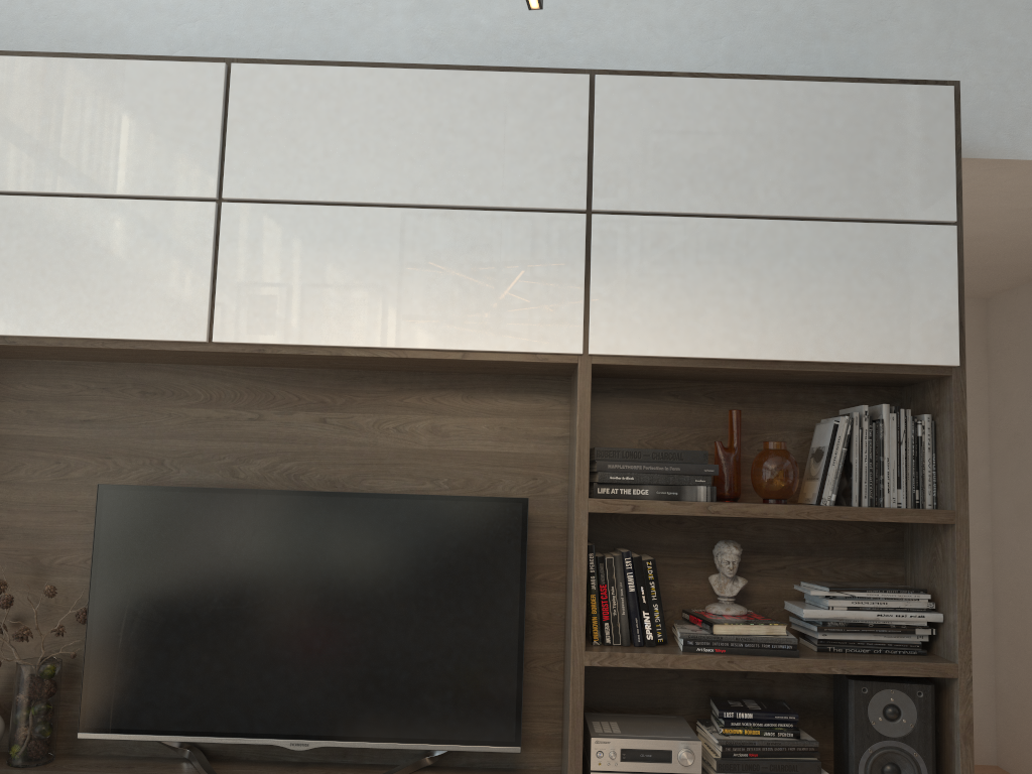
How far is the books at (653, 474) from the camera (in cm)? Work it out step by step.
Edges: (589, 468), (718, 472)
Physical span ≈ 36.7 cm
Apparent span = √((718 − 589)² + (472 − 468)²) = 129 px
Focal length ≈ 890 px
Depth = focal length × physical span ÷ apparent span = 890 × 36.7 ÷ 129 = 253.2 cm
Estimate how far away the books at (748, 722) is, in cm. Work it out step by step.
Edges: (714, 720), (797, 721)
Physical span ≈ 23.1 cm
Apparent span = √((797 − 714)² + (721 − 720)²) = 83 px
Depth = focal length × physical span ÷ apparent span = 890 × 23.1 ÷ 83 = 247.7 cm
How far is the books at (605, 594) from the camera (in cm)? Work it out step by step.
Edges: (599, 552), (609, 645)
Physical span ≈ 26.0 cm
Apparent span = √((609 − 599)² + (645 − 552)²) = 94 px
Depth = focal length × physical span ÷ apparent span = 890 × 26.0 ÷ 94 = 246.2 cm
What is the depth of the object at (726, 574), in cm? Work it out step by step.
Edges: (726, 540), (726, 615)
Physical span ≈ 21.4 cm
Apparent span = 615 − 540 = 75 px
Depth = focal length × physical span ÷ apparent span = 890 × 21.4 ÷ 75 = 253.9 cm
